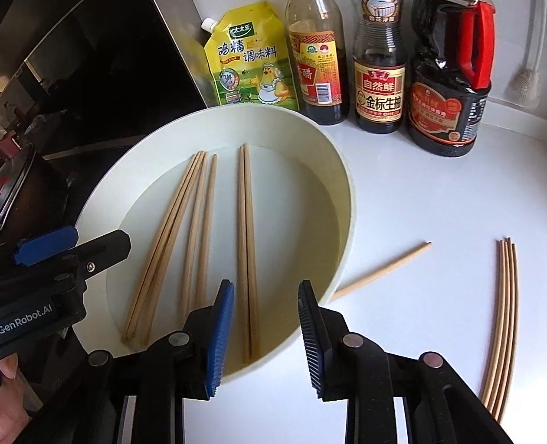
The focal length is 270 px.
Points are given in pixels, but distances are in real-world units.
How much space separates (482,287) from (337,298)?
14.8cm

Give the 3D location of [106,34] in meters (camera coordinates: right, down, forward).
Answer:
(-0.234, -0.271, 0.252)

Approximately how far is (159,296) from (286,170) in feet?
0.606

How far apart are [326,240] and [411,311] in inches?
3.95

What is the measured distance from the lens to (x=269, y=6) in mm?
271

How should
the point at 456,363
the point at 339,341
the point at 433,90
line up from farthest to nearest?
the point at 433,90
the point at 456,363
the point at 339,341

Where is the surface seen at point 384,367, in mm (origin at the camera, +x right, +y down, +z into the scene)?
(31, 40, 61)

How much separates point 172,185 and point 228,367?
0.225m

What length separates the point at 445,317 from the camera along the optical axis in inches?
7.44

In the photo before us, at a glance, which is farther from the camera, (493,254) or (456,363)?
(493,254)

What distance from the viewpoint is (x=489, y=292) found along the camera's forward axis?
0.186m

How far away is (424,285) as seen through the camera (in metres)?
0.210

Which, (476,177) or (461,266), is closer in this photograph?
(461,266)

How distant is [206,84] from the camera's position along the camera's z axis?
0.354 m

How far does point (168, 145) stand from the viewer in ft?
1.023

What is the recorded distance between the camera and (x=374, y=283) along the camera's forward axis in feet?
0.733

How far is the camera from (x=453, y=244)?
22.1 centimetres

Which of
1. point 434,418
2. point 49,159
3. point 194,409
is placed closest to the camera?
point 434,418

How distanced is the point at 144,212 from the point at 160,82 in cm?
19.8

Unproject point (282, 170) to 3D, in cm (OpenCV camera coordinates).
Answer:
(1.0, -5.6, 28.5)

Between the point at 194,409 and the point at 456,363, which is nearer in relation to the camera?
the point at 456,363

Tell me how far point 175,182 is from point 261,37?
0.765 ft

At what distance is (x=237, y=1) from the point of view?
273mm
